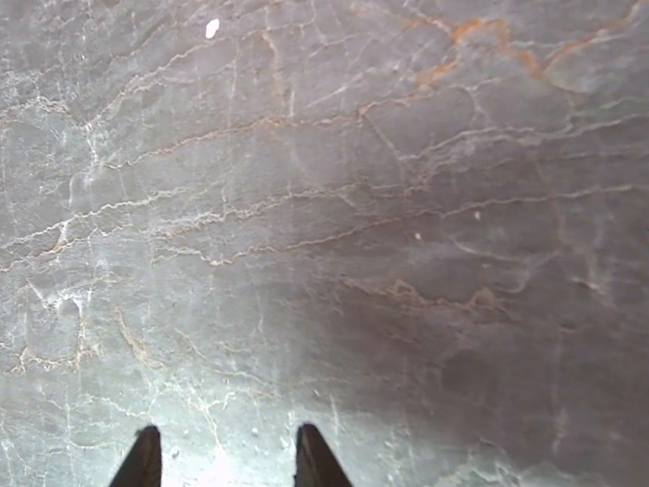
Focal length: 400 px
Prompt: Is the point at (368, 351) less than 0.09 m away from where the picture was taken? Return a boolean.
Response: false

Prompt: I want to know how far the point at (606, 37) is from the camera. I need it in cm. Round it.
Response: 14 cm

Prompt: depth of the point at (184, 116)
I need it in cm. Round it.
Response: 16 cm

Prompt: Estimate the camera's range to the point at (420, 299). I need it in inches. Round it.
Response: 6 in

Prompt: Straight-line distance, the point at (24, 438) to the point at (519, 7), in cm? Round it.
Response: 25 cm

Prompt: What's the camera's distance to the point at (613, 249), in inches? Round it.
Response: 6 in

